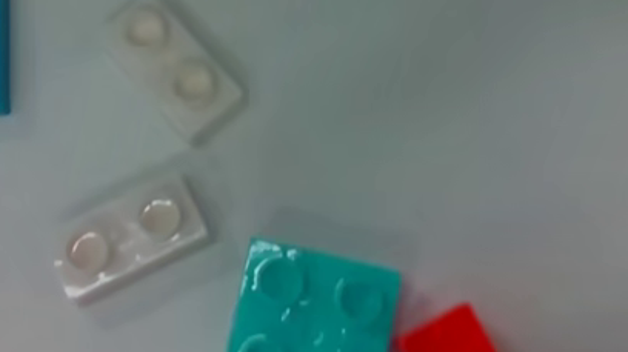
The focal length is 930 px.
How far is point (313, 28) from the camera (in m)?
0.205
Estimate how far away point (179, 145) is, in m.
0.199
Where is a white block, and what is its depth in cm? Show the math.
Pixel: (146, 228)
Opposite edges: (58, 271), (194, 203)
Apparent size = √((194 - 58)² + (271 - 203)²) = 152 px
Physical size ≈ 3.0 cm
Distance from the camera = focal length · physical size / apparent size = 930 · 3.0 / 152 = 18.4 cm
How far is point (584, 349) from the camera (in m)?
0.188
